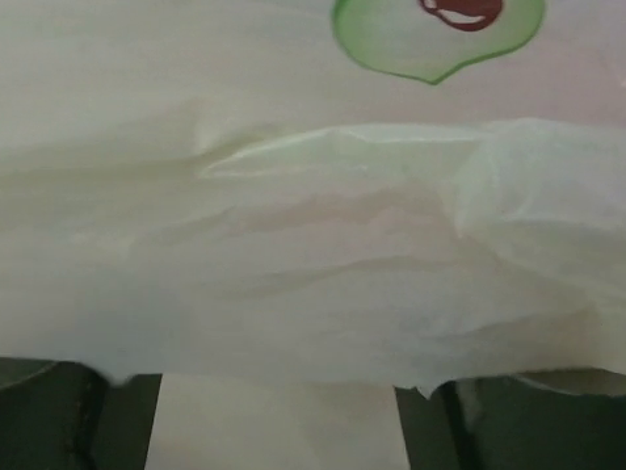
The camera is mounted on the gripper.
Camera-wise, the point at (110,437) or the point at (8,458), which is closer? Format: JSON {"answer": "point at (8,458)"}
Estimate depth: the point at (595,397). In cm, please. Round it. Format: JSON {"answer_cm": 6}
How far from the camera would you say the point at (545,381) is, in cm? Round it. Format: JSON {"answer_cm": 7}
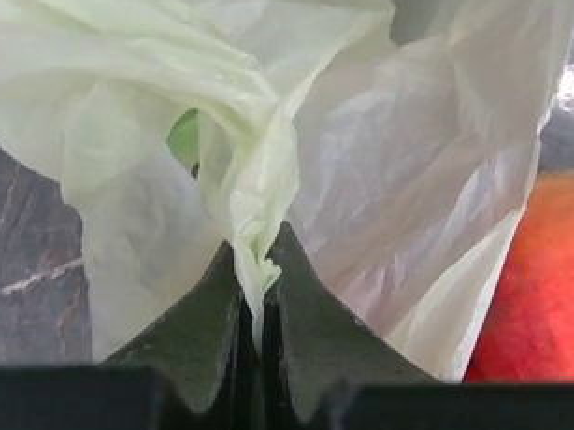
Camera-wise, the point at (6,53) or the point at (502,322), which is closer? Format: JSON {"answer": "point at (6,53)"}
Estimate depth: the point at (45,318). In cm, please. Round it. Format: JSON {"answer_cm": 29}
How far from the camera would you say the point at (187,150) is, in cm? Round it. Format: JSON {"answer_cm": 14}
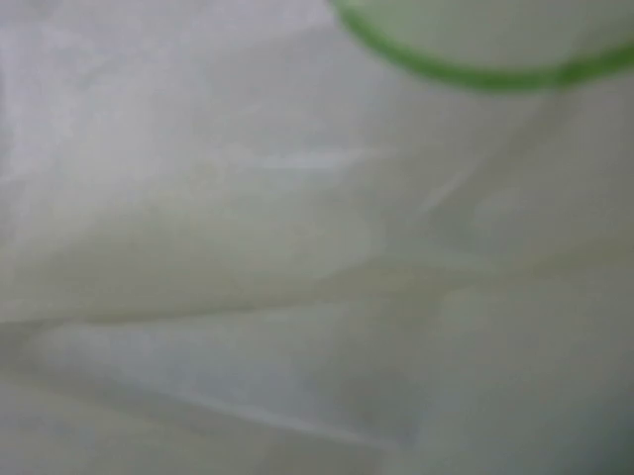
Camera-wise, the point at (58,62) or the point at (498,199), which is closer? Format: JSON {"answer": "point at (498,199)"}
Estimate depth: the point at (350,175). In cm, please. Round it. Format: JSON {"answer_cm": 17}
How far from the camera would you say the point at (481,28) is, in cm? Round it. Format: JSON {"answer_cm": 15}
